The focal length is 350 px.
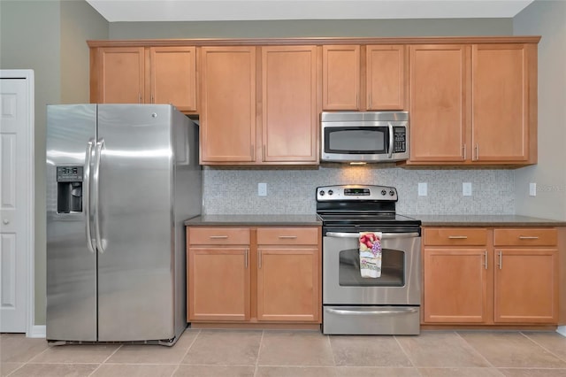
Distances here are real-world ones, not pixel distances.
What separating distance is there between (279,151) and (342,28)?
141cm

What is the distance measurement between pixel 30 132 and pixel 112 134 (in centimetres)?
80

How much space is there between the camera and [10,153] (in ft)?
9.04

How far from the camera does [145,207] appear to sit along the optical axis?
2.51 m

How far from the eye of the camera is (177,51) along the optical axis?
311 centimetres

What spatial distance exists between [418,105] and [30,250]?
340 cm

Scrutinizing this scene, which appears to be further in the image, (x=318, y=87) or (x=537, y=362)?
(x=318, y=87)

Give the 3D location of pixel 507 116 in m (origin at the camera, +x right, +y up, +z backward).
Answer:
(1.95, 0.63, -3.03)

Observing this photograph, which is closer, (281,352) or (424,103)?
(281,352)

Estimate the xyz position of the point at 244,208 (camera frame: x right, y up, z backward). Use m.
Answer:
(-0.38, -0.20, -3.46)

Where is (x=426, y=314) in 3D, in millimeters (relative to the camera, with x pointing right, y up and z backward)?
(1138, -998, -2758)

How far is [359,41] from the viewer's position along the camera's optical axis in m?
3.04

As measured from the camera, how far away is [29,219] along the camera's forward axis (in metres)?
2.74

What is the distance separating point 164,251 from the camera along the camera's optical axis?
2533mm

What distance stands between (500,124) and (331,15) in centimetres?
182

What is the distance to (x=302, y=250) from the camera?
2.80 m

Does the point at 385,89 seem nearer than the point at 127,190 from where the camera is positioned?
No

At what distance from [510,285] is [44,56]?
408cm

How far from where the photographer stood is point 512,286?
273 centimetres

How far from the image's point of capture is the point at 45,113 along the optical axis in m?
2.75

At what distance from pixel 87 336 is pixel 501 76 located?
393cm
